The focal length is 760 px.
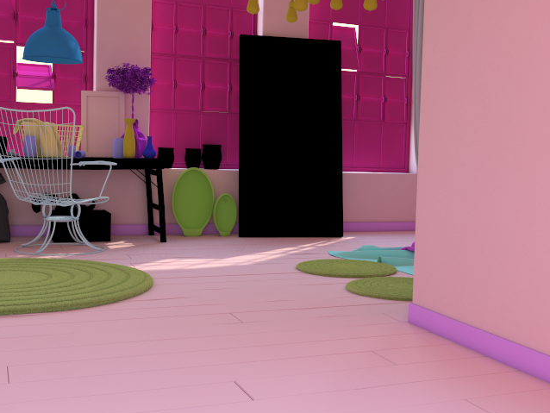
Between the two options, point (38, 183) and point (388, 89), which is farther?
point (388, 89)

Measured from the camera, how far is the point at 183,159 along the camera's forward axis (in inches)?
337

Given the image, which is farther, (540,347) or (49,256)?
(49,256)

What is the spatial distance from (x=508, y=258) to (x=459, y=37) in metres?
1.16

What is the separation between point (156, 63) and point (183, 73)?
31 centimetres

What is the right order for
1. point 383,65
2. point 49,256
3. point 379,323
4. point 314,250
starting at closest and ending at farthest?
point 379,323 → point 49,256 → point 314,250 → point 383,65

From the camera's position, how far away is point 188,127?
28.0 feet

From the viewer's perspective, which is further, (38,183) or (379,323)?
(38,183)

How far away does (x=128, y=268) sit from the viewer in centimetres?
562

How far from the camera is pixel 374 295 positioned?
4.96 meters

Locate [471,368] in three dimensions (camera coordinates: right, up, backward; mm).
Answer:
(877, -722, -3356)

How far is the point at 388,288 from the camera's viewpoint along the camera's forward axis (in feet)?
16.9

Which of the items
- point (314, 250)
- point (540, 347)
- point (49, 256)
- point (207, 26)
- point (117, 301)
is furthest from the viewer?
point (207, 26)

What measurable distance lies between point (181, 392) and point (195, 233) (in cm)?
524

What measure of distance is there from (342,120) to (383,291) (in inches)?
175

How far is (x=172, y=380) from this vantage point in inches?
124

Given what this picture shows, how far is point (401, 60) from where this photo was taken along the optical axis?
9.37 m

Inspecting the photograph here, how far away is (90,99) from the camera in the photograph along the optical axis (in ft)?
26.0

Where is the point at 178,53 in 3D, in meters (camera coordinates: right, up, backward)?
(-1.04, 1.68, -8.44)

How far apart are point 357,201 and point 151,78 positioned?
2.86m

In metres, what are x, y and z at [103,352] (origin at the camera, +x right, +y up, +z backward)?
(-0.77, -0.66, -3.56)

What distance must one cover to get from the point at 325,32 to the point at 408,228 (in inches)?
101

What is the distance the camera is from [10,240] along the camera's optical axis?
746 centimetres
